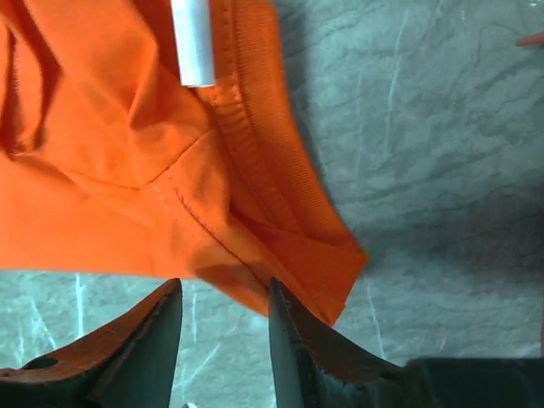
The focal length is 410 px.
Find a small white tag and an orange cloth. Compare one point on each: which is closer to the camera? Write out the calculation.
Small white tag: pixel (189, 49), depth ~ 12.3 cm
Orange cloth: pixel (57, 150), depth ~ 17.4 cm
Comparison: 12.3 < 17.4
Closer to the camera: small white tag
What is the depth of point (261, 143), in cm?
15.3
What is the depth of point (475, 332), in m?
0.165
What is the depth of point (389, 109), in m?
0.148
